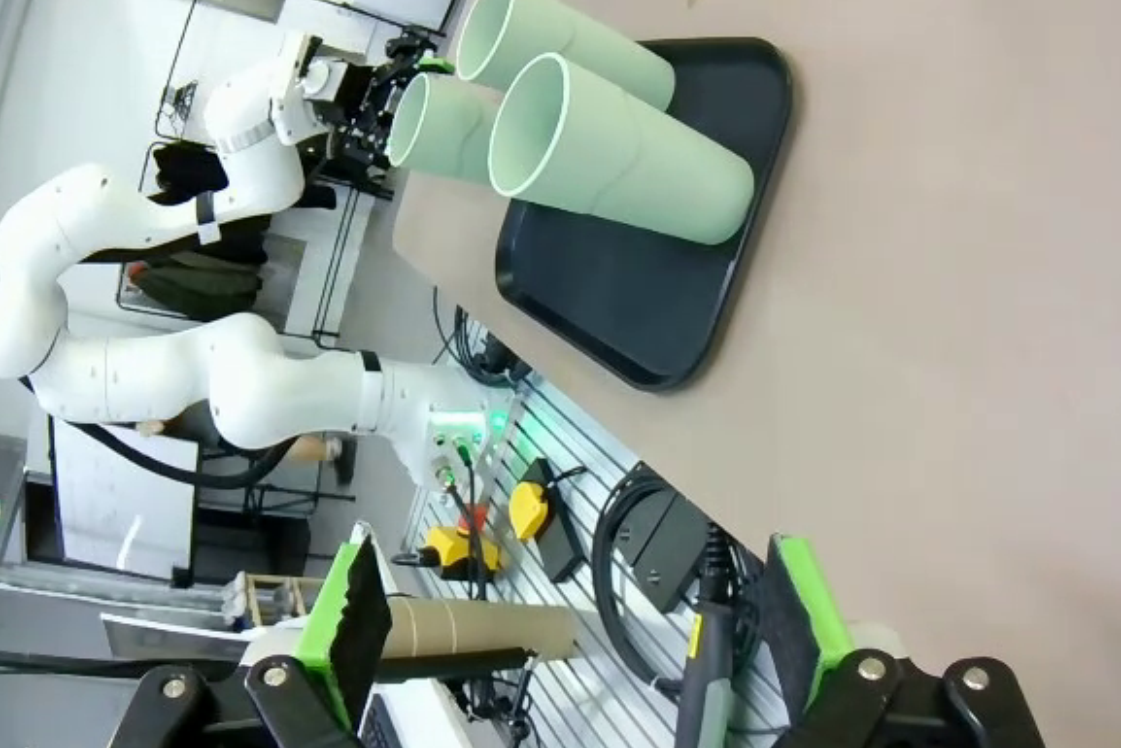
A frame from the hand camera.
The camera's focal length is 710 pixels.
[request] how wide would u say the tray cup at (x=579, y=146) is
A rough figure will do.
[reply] 70 millimetres
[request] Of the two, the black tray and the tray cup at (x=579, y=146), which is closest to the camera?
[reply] The tray cup
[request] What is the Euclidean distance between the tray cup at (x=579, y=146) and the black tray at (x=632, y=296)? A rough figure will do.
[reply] 190 millimetres
